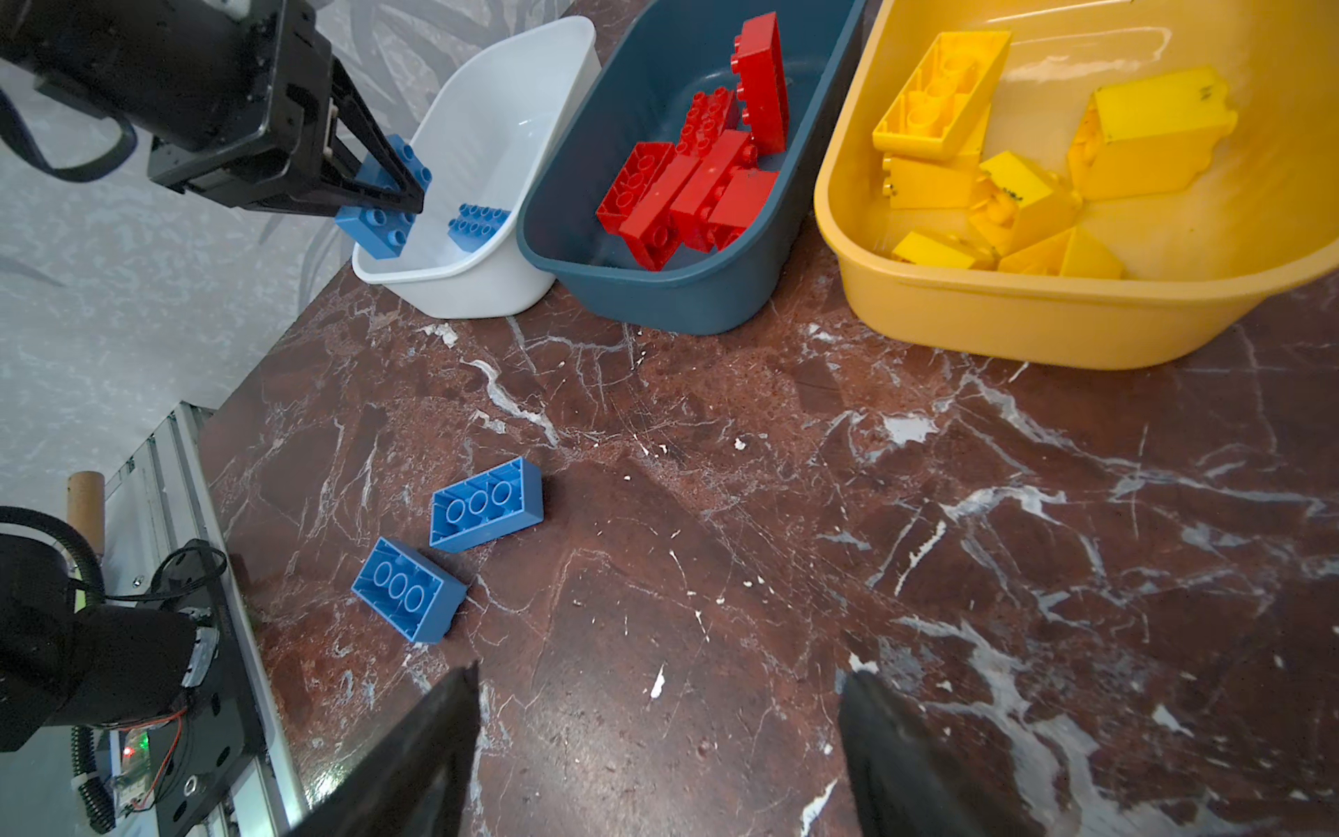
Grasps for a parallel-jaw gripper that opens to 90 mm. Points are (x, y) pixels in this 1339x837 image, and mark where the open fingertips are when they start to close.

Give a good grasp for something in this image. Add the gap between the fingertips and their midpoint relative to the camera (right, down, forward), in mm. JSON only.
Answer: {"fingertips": [[384, 633], [439, 537]], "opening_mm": 58, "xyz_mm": [-144, 91, 284]}

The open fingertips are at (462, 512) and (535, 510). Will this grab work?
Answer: No

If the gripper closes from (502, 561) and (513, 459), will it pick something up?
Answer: Yes

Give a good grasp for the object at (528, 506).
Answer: [[490, 461], [493, 573]]

